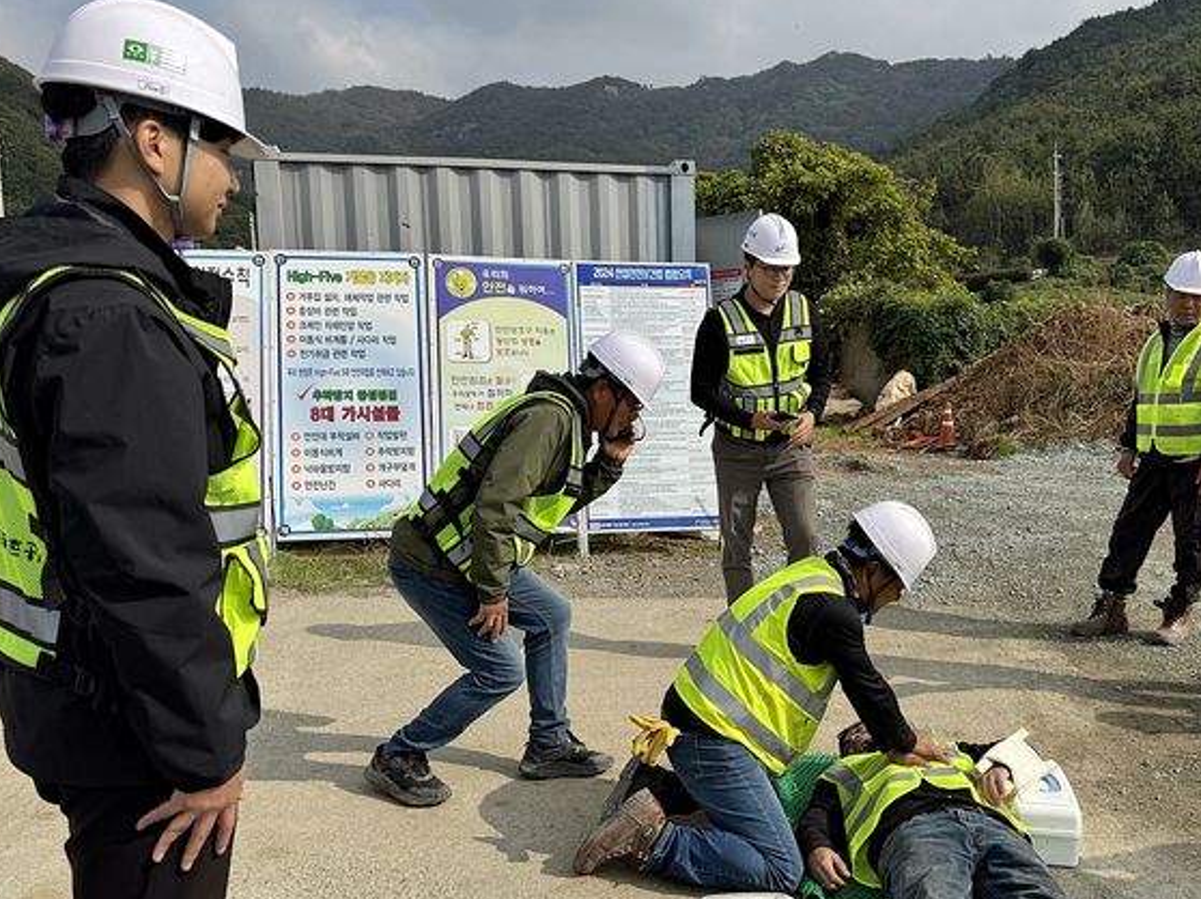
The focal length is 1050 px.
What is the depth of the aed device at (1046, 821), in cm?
368.0
